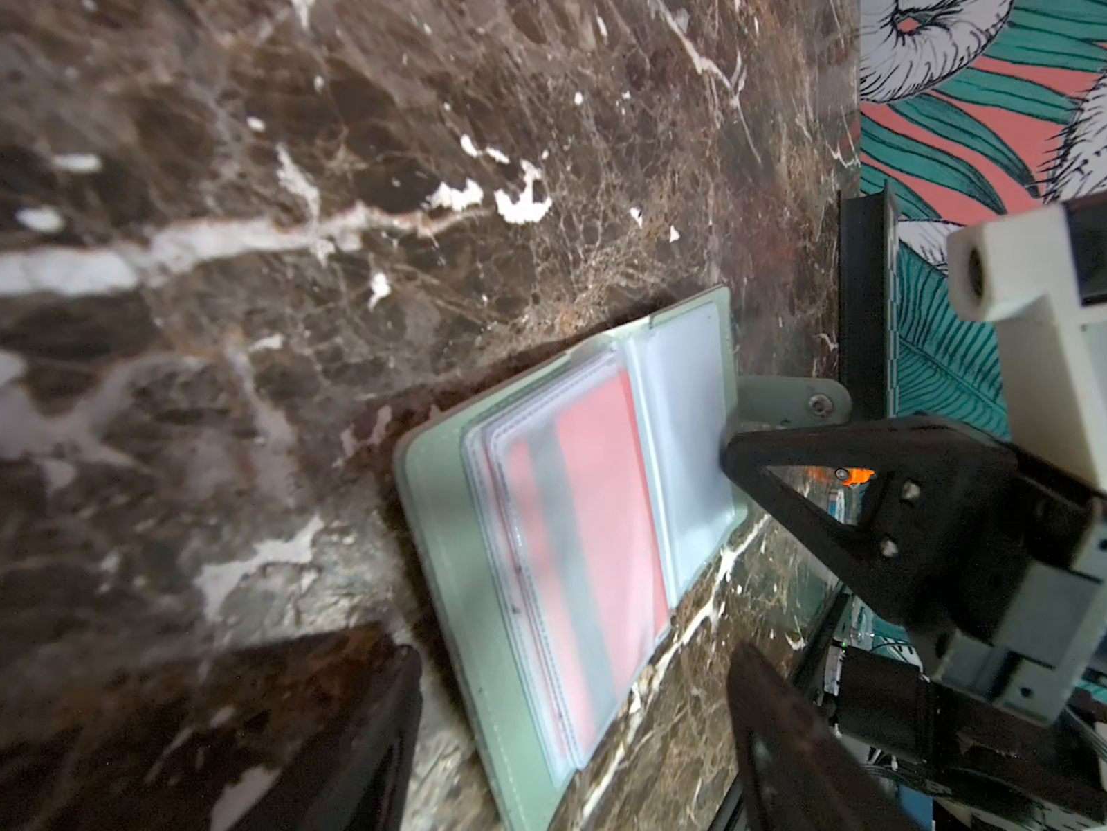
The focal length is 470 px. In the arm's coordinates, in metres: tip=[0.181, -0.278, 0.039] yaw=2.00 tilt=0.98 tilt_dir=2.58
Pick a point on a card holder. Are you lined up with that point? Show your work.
Card holder: at (443, 548)
Going straight down, the gripper lands at: (501, 643)
Gap right in the image ≈ -0.016 m
Gap up in the image ≈ 0.024 m
Image right, in the arm's axes = (cos(yaw), sin(yaw)) = (cos(2.00), sin(2.00)) = (-0.416, 0.909)
Image up, in the arm's axes = (-sin(yaw), cos(yaw)) = (-0.909, -0.416)
Move = gap right · image right + gap up · image up = -0.016 · (-0.416, 0.909) + 0.024 · (-0.909, -0.416) = (-0.015, -0.025) m
Target = tip + move = (0.181, -0.278) + (-0.015, -0.025) = (0.166, -0.303) m
Length of the move = √((-0.015)² + (-0.025)²) = 0.029 m
Lined up (within 0.02 m)? 0.029 ≥ 0.02, so no
